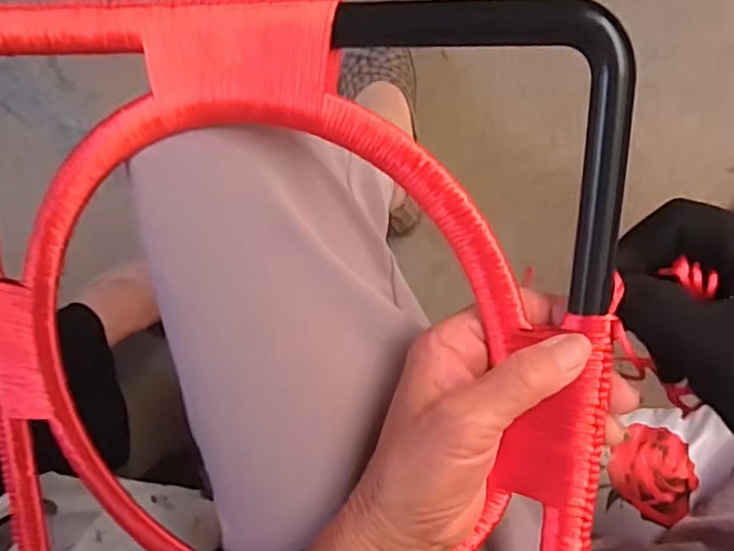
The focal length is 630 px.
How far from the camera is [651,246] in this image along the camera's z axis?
25.5cm

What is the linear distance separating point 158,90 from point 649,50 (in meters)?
0.651

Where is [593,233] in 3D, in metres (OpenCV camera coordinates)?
(0.092, -0.016, 0.248)

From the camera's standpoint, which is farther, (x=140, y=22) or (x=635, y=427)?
(x=635, y=427)

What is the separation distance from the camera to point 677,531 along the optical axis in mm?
369

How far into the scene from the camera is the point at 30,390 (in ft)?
1.216

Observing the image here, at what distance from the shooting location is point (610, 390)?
0.822ft

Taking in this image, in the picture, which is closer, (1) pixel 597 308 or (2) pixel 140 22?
(1) pixel 597 308

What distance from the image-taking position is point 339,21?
0.881ft

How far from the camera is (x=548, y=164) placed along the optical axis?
772 millimetres

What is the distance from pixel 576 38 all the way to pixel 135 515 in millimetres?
336

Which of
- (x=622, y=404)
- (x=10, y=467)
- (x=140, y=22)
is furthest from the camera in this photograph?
(x=10, y=467)

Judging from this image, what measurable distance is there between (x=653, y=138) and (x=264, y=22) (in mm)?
610

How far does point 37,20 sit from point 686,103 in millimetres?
688

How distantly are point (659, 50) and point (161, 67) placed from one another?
2.152 ft

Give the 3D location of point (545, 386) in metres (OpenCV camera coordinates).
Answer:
(0.071, 0.044, 0.238)

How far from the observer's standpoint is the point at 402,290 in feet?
1.208

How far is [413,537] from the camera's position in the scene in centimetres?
25.5

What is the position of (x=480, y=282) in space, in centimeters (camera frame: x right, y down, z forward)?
(5.1, 0.4, 27.1)

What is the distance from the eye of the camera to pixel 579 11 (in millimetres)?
243

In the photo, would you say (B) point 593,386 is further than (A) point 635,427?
No

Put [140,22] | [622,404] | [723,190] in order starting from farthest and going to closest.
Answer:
[723,190] → [140,22] → [622,404]

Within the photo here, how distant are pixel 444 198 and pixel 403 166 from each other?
0.022 metres
